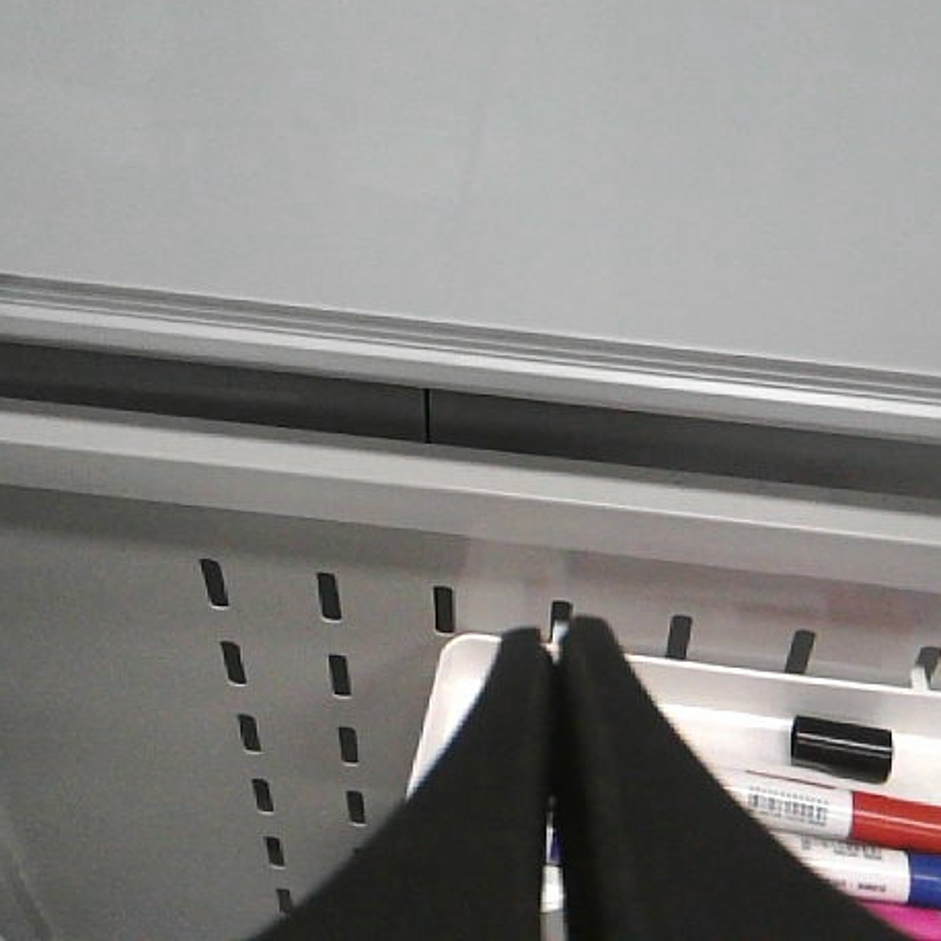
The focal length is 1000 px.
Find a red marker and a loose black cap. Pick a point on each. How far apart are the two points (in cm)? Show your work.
Red marker: pixel (853, 808), depth ≈ 32.3 cm
Loose black cap: pixel (841, 744), depth ≈ 34.2 cm
Gap in the image plane ≈ 1.4 cm
Depth gap = 34.2 − 32.3 = 1.9 cm
Total distance = √(gap in the image plane² + depth gap²) = √(1.4² + 1.9²) = 2.4 cm
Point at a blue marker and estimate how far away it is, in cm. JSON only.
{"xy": [923, 878], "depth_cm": 30.7}
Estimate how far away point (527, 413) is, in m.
0.292
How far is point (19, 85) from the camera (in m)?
0.245
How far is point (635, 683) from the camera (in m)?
0.097
